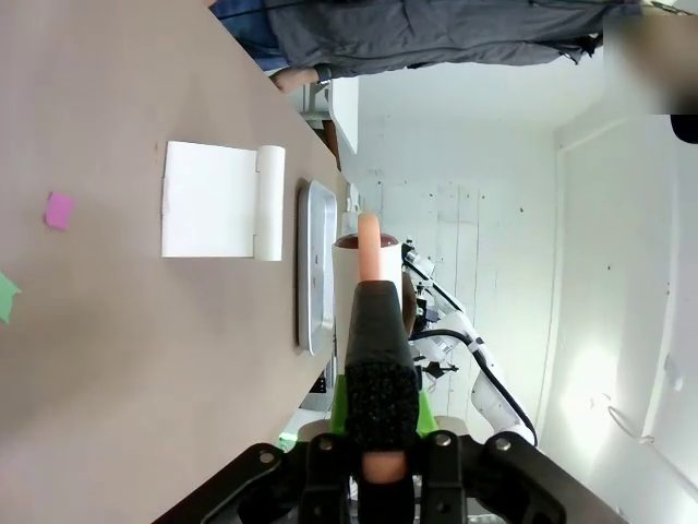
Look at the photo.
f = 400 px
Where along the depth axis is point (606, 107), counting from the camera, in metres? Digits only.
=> 2.47
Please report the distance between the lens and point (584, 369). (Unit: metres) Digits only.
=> 2.90
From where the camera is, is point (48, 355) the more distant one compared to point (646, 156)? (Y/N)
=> N
